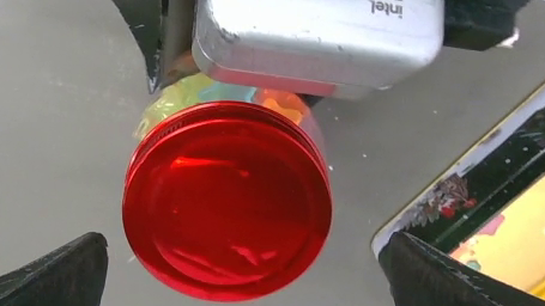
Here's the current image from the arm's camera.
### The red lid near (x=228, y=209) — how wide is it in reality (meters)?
approx. 0.060 m

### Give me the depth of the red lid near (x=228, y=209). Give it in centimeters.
approx. 13.6 cm

